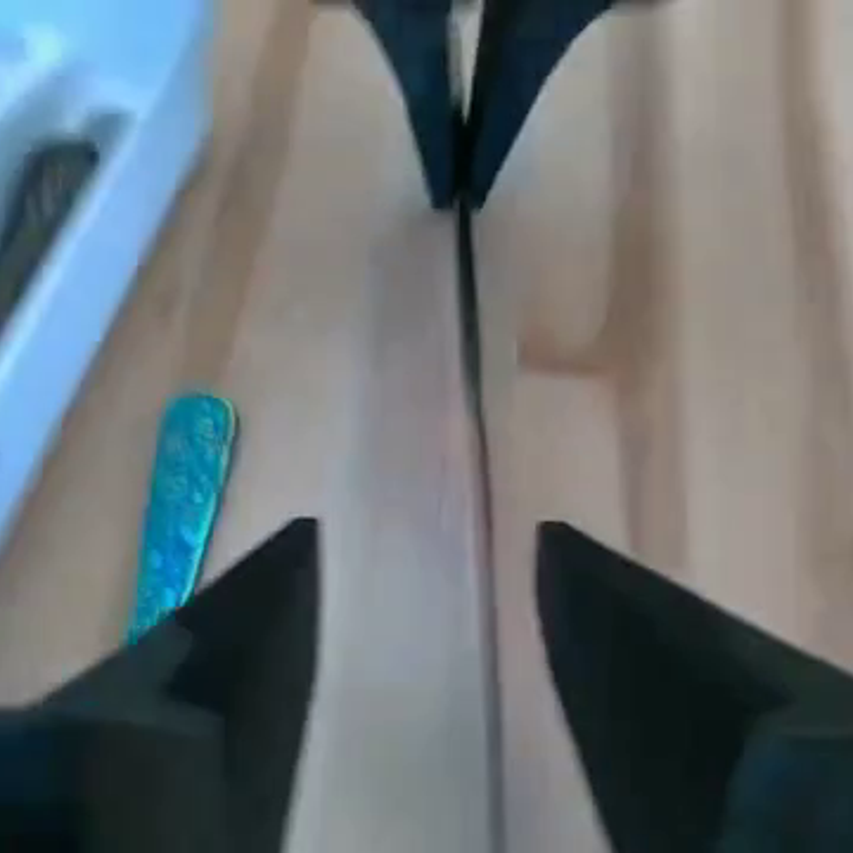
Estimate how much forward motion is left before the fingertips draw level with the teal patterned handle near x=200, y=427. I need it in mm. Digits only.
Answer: 85
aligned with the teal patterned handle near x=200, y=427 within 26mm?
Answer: Nope.
